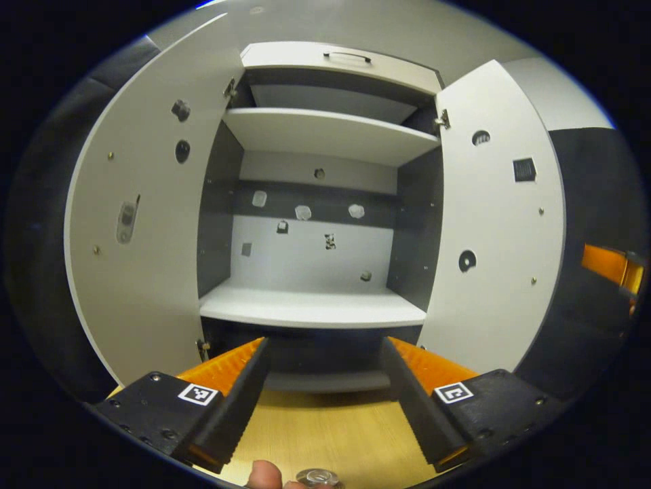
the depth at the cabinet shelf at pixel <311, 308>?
about 41.4 cm
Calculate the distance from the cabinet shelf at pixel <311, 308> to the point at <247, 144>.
about 50.4 cm
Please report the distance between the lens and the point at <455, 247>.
about 33.3 cm
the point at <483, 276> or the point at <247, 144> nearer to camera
the point at <483, 276>
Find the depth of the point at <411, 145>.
about 43.3 cm
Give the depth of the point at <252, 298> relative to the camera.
about 43.1 cm
